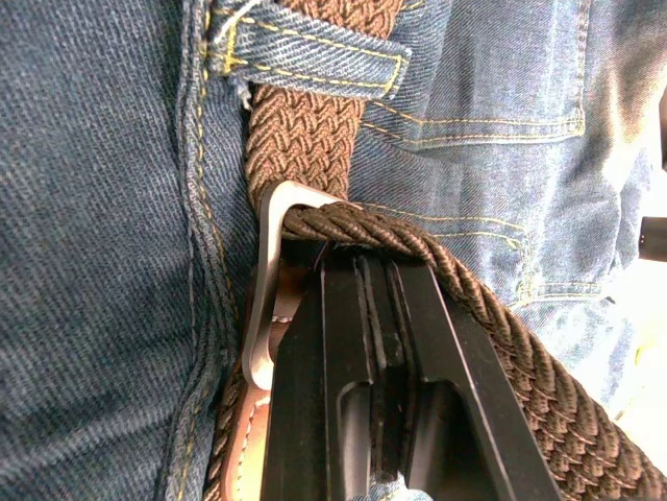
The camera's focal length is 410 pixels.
From the viewpoint of this photo, the silver buckle at (x=273, y=271) is 0.087m away.
Straight-line distance, the spot at pixel (x=242, y=424) to the silver buckle at (x=273, y=271): 0.034m.
Comparing how far the spot at pixel (x=365, y=436) and the spot at pixel (x=297, y=242) are from the camera, the farther is the spot at pixel (x=297, y=242).
The distance from the camera to the spot at pixel (x=510, y=115) is 0.149m.
Of the spot at pixel (x=242, y=424) and the spot at pixel (x=388, y=382), nearest the camera position is the spot at pixel (x=388, y=382).
Seen from the camera, the spot at pixel (x=443, y=138) lies at a depth of 0.135m.
The camera is separated from the spot at pixel (x=591, y=326) by 0.238m.
